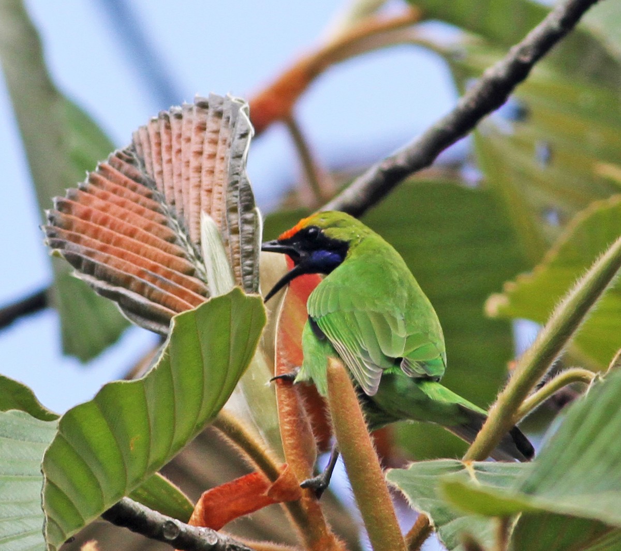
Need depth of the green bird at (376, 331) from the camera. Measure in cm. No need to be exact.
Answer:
56 cm
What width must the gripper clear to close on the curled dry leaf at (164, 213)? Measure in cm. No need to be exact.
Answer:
9 cm
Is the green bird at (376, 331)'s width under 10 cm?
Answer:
yes
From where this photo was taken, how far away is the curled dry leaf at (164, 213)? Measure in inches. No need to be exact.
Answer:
20 in
